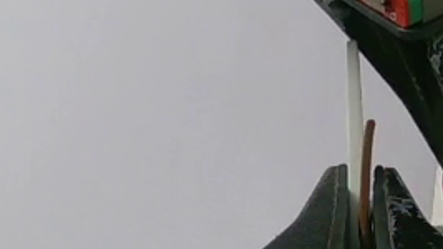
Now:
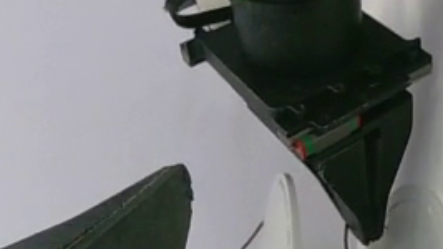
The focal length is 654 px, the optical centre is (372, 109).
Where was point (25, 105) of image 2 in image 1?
out of view
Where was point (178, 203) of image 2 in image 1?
on the gripper
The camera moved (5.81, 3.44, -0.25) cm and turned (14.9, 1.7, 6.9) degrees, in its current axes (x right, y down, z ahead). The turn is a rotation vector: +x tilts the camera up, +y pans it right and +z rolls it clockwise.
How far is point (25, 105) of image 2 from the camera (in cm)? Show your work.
In image 1: out of view, so can't triangulate
Estimated depth ≈ 41.6 cm
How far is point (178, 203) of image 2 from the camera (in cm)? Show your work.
In image 1: it moves with the camera, so can't triangulate
Estimated depth ≈ 14.1 cm
